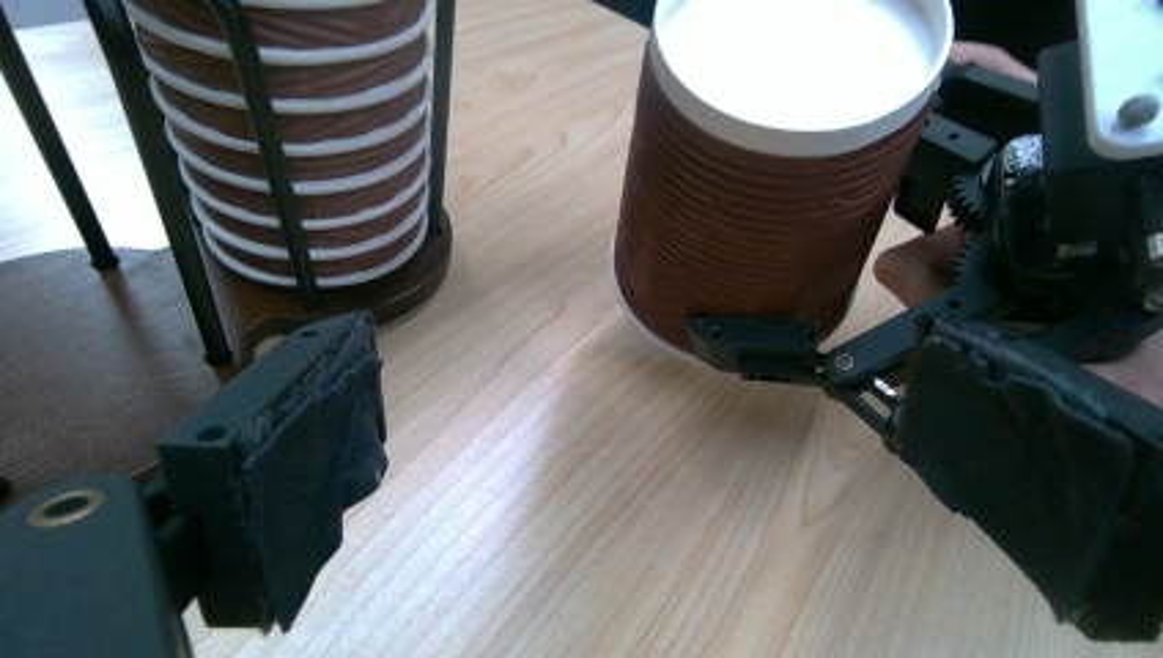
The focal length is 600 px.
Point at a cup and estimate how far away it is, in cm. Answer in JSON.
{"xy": [780, 179], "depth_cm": 14.2}
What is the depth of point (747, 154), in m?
0.140
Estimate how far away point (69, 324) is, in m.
0.195
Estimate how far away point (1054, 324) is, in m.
0.159
